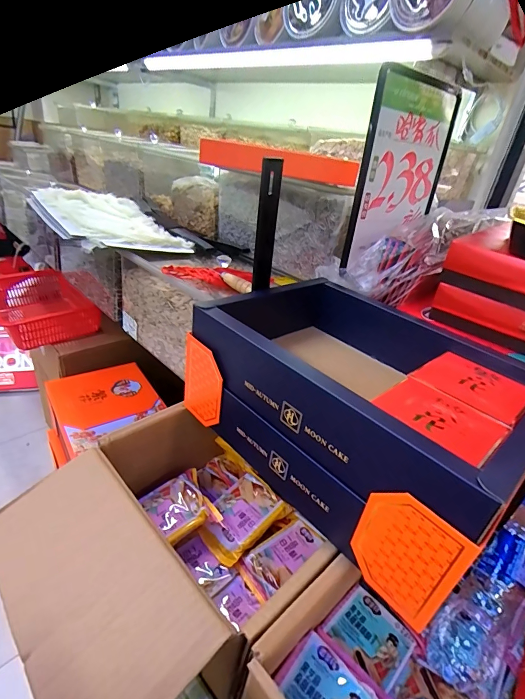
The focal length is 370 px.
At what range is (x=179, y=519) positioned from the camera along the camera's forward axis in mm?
493

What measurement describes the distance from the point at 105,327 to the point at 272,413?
969mm

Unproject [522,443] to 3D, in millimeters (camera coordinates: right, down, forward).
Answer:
(212, 76, 299)

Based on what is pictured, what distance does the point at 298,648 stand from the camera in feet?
1.188

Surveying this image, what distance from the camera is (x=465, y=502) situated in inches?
10.08

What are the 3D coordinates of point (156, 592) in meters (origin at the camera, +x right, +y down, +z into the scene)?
(-0.091, 0.210, 0.317)

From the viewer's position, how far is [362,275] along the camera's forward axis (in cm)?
58.0

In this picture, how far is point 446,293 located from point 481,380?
0.523 feet

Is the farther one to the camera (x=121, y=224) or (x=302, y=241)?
(x=121, y=224)

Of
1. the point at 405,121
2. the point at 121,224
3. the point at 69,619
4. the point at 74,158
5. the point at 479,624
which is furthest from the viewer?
the point at 74,158

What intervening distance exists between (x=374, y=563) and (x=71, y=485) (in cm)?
31.7

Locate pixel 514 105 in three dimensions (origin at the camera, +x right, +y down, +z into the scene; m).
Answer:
(0.647, -0.626, 0.943)

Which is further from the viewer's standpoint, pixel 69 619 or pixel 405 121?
pixel 405 121

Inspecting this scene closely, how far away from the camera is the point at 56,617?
0.314 m

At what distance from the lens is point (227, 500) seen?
1.753ft

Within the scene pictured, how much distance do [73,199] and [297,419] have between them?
2.787ft

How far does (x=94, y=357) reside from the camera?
3.734 feet

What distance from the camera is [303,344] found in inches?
22.55

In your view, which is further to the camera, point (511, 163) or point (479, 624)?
point (511, 163)

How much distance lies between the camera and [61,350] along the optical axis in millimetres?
1102

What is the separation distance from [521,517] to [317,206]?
22.48 inches

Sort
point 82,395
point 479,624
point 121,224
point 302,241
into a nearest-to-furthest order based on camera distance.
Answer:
point 479,624
point 302,241
point 121,224
point 82,395

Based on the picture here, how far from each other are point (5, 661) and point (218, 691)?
84.7cm
